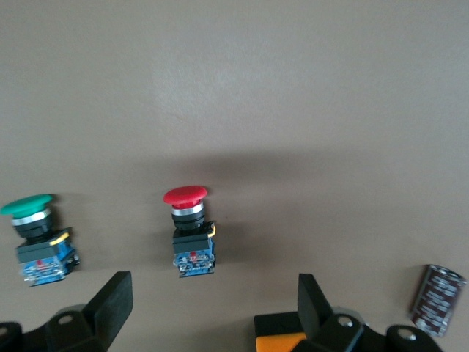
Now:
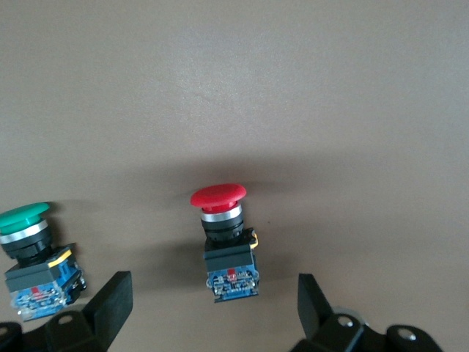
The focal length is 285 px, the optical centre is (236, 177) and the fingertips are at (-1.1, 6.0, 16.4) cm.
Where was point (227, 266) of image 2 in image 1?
[190, 249]
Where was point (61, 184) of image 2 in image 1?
[62, 180]
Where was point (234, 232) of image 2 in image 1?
[195, 224]
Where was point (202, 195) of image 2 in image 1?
[172, 195]
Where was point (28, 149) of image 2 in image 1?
[36, 152]
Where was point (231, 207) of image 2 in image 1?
[195, 205]
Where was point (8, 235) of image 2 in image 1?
[19, 219]
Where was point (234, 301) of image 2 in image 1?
[194, 277]
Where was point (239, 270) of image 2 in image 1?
[199, 253]
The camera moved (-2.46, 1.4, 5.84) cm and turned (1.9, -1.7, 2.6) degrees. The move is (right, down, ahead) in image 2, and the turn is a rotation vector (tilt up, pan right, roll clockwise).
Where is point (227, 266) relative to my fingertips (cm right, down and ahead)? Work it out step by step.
Match in image 1: (190, 249)
Lens distortion: small
With the camera's turn undone = (190, 249) rotated by (-1.9, 1.7, -2.6) degrees = (202, 261)
Disparity in x = 202 - 227 = -25 px
Pixels from centre = 202 - 236 = -34 px
Depth = (focal length * move right - pixels from centre * move ahead) / disparity = (285 * (-2.46) - (-34) * 5.84) / (-25) = (-701.1 - (-198.56)) / (-25) = -502.54 / (-25) = 20.1 cm
Right of the camera = (x - centre x) * depth / focal length = (227 - 236) * 20.1 / 285 = -0.6 cm
Down from the camera = (y - centre y) * depth / focal length = (266 - 177) * 20.1 / 285 = 6.3 cm
Offset = (right, down, depth) - fingertips = (-0.6, 6.3, 20.1) - (-1.1, 6.0, 16.4) = (0.5, 0.3, 3.7) cm
Between the fingers? no
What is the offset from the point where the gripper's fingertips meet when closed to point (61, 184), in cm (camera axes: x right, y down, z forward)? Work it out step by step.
Match in image 1: (62, 180)
Lens distortion: small, but the shift is too small to rely on once the turn is undone
Depth by eye ~ 21.3 cm
Right of the camera = (x - centre x) * depth / focal length = (61 - 236) * 21.3 / 285 = -13.1 cm
Down from the camera = (y - centre y) * depth / focal length = (184 - 177) * 21.3 / 285 = 0.5 cm
Offset = (right, down, depth) - fingertips = (-13.1, 0.5, 21.3) - (-1.1, 6.0, 16.4) = (-12.0, -5.5, 4.9) cm
Between the fingers? no
